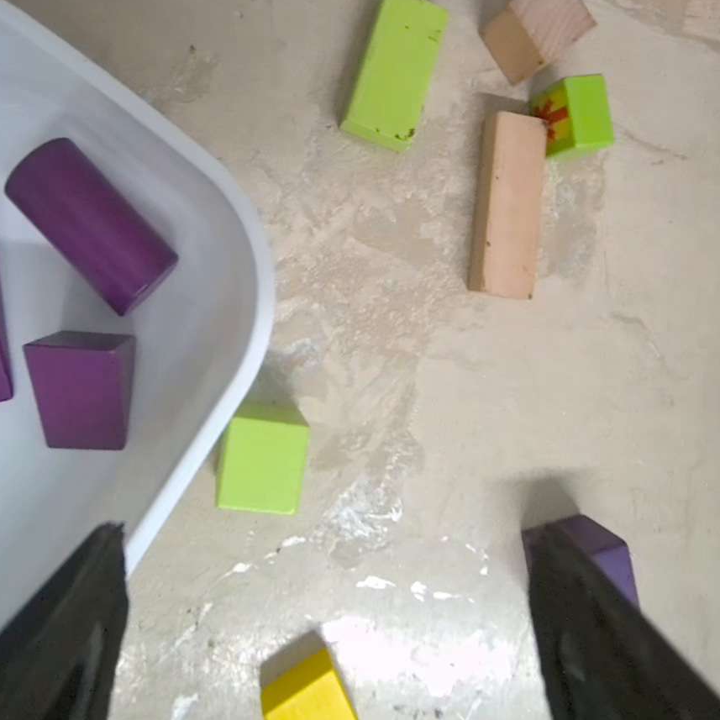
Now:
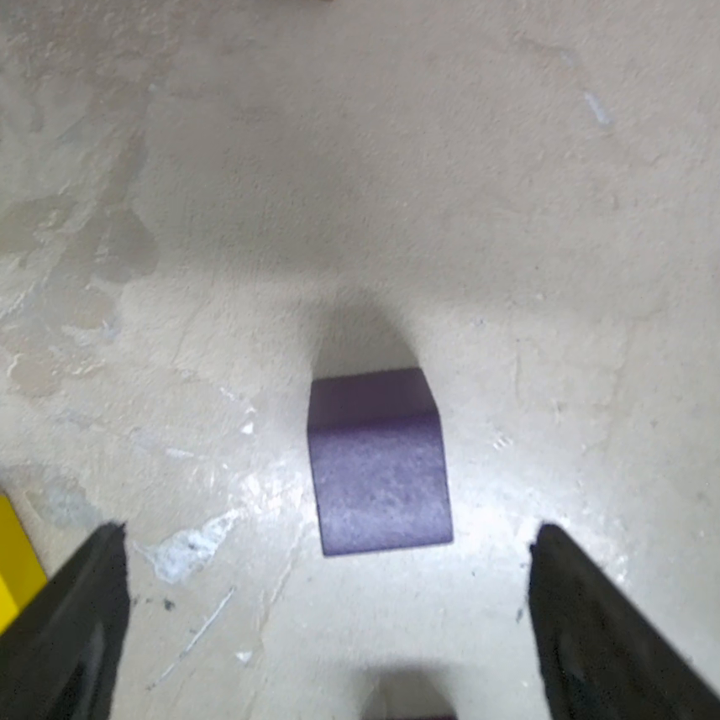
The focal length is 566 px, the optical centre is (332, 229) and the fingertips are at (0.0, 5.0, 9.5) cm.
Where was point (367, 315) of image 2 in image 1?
[549, 484]
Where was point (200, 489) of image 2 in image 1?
[456, 621]
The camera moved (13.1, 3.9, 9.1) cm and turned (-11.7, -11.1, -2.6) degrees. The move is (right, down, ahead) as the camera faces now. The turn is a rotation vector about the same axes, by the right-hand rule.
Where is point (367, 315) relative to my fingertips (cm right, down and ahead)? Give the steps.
Same point in image 1: (549, 484)
Lens distortion: small
Without the rotation = (549, 484) rotated by (11.7, 11.1, 2.6) degrees = (655, 384)
Disparity in x = 655 − 367 = 288 px
Pixels from centre = 655 − 332 = 323 px
Depth = (focal length × move right − pixels from centre × move ahead) / disparity = (566 × 13.1 − 323 × 9.1) / 288 = (7414.6 − 2939.3) / 288 = 4475.3 / 288 = 15.5 cm
Right of the camera ≈ 1.0 cm
Down from the camera ≈ 2.2 cm
From the fingertips = (right, down, depth) − fingertips = (1.0, 2.2, 15.5) − (0.0, 5.0, 9.5) = (1.0, -2.8, 6.0) cm
Is that point where the fingertips would close? no
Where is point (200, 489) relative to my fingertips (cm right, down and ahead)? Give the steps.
Same point in image 1: (456, 621)
Lens distortion: small
Without the rotation = (456, 621) rotated by (11.7, 11.1, 2.6) degrees = (541, 492)
Disparity in x = 541 − 200 = 341 px
Pixels from centre = 541 − 332 = 209 px
Depth = (focal length × move right − pixels from centre × move ahead) / disparity = (566 × 13.1 − 209 × 9.1) / 341 = (7414.6 − 1901.9) / 341 = 5512.7 / 341 = 16.2 cm
Right of the camera ≈ -3.8 cm
Down from the camera ≈ 7.0 cm
From the fingertips = (right, down, depth) − fingertips = (-3.8, 7.0, 16.2) − (0.0, 5.0, 9.5) = (-3.8, 2.0, 6.7) cm
Is that point where the fingertips would close? no
